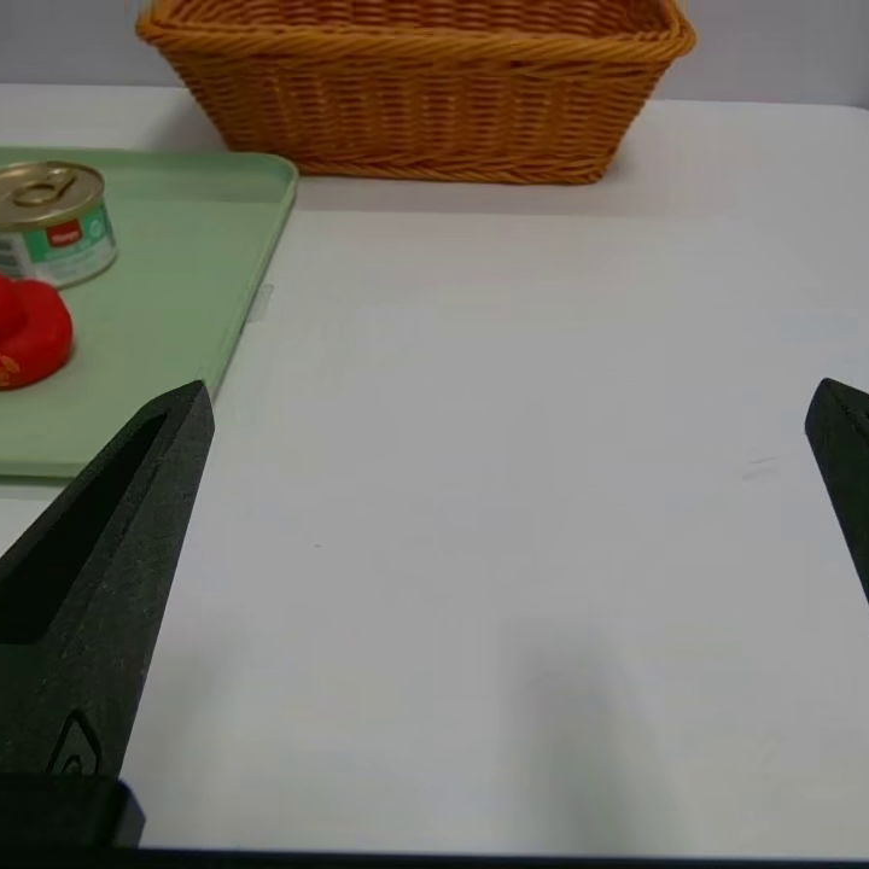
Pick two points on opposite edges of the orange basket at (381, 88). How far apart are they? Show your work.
Physical span ~ 24.4 cm
Edges: (192, 91), (651, 91)
Span in pixels = 651 - 192 = 459 px
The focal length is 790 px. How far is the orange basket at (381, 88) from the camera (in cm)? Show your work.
Depth = focal length * physical span / span in pixels = 790 * 24.4 / 459 = 42.0 cm
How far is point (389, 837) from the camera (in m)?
0.182
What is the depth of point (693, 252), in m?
0.401
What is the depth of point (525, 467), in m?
0.278
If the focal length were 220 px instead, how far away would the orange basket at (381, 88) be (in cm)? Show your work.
Depth = focal length * physical span / span in pixels = 220 * 24.4 / 459 = 11.7 cm
